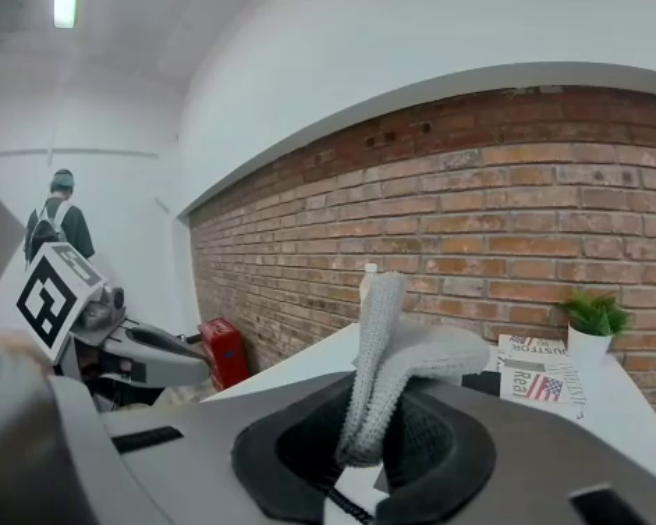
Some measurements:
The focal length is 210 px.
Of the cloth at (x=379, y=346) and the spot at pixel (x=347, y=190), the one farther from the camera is the spot at pixel (x=347, y=190).
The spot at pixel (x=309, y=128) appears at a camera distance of 26 inches.
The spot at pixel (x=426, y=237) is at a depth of 22 inches.
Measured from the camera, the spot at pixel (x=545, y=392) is 8 inches away.
